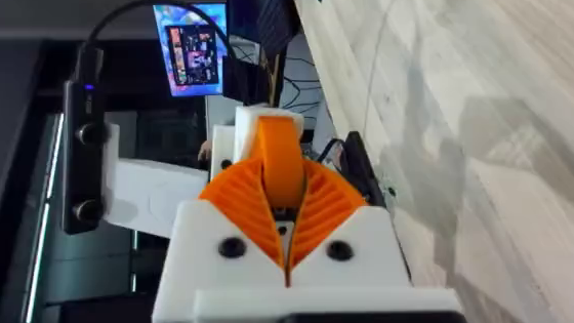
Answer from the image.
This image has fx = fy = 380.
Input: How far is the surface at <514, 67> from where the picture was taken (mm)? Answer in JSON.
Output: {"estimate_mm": 231}
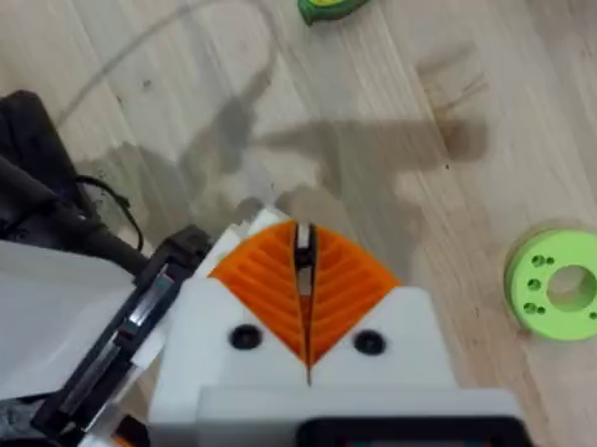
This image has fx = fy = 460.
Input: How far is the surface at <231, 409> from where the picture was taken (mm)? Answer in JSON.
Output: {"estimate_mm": 94}
